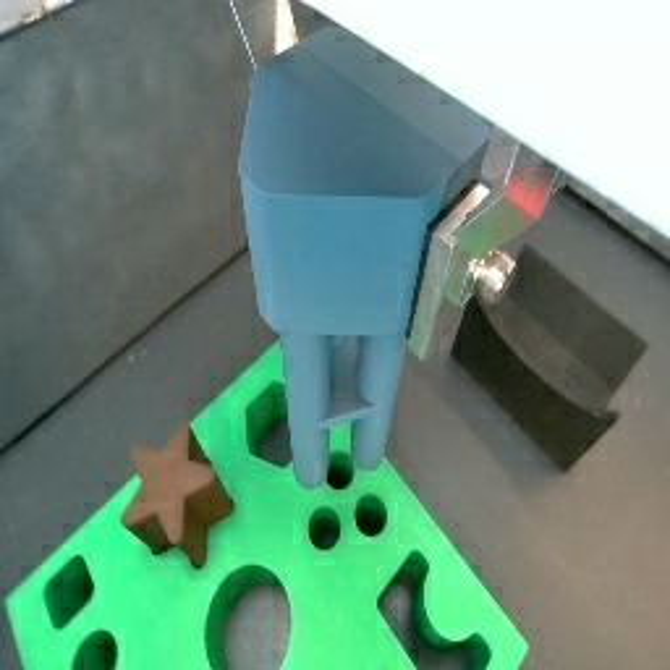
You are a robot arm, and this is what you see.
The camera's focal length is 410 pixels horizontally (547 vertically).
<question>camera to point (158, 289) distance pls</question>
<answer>Close to 39.8 cm.</answer>
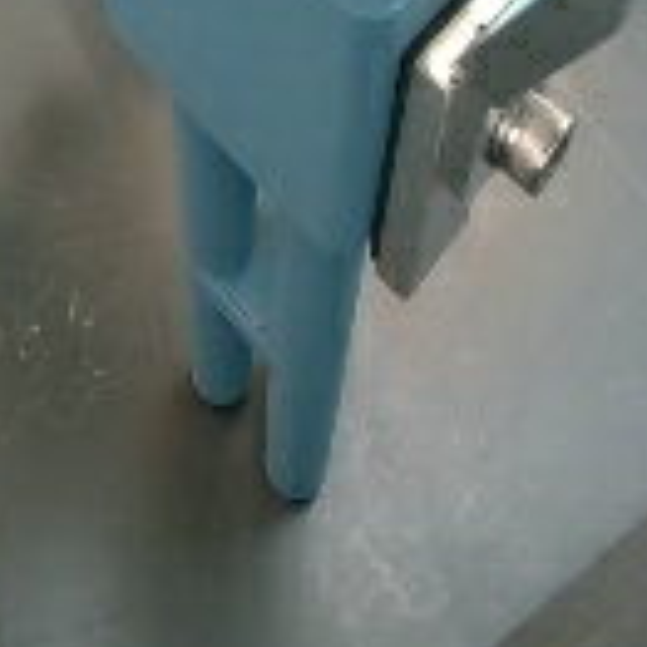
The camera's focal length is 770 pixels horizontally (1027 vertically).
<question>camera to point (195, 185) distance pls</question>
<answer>Close to 17.4 cm.</answer>
